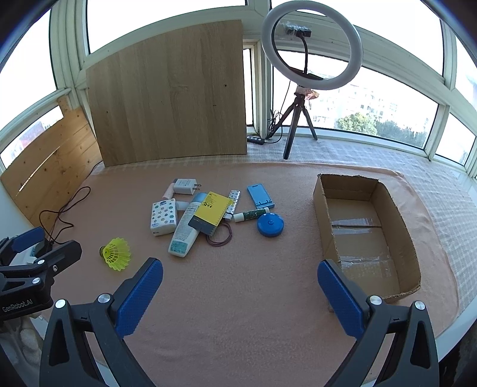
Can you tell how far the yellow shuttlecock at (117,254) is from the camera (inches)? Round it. 12 inches
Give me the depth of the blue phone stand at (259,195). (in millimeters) 397 millimeters
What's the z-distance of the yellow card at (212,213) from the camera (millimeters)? 351 millimeters
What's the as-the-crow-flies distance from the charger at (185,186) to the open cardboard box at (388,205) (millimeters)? 453 millimeters
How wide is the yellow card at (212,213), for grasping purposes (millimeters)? 51 millimeters
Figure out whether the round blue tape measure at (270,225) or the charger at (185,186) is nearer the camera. The round blue tape measure
